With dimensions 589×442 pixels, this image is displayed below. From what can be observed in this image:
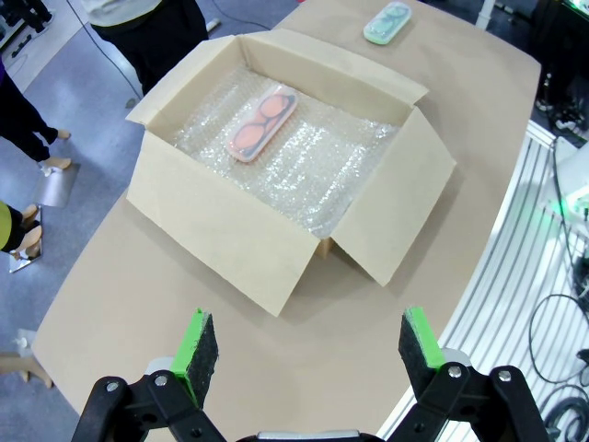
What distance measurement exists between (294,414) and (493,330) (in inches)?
17.17

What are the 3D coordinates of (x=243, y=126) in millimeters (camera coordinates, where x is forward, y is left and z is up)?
(571, 91, 177)

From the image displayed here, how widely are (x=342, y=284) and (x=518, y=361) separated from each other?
0.441 metres

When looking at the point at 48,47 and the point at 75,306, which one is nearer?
the point at 75,306

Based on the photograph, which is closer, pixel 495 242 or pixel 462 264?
pixel 462 264

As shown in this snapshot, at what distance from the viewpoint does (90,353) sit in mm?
486

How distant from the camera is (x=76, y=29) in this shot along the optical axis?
2.356 metres

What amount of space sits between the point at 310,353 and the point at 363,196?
23.5 centimetres

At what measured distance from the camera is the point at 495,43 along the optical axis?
62.9 cm

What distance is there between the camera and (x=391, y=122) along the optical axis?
52.8 centimetres

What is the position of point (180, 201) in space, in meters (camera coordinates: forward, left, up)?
(0.482, 0.171, 0.038)

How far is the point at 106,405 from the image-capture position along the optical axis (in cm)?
7.8

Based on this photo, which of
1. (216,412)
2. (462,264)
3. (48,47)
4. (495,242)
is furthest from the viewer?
(48,47)

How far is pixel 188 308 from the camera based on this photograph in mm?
498

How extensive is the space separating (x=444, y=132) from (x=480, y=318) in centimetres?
37.6

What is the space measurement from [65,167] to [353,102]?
1980mm

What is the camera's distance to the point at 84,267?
1.770 feet

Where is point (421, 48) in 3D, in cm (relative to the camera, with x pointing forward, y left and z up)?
(63.3, -28.4, 39.5)

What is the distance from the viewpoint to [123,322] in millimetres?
499

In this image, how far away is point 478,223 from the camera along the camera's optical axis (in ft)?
1.634

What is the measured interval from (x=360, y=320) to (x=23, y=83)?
3433 mm

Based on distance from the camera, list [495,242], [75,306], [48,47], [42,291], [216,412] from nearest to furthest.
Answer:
1. [216,412]
2. [75,306]
3. [495,242]
4. [42,291]
5. [48,47]
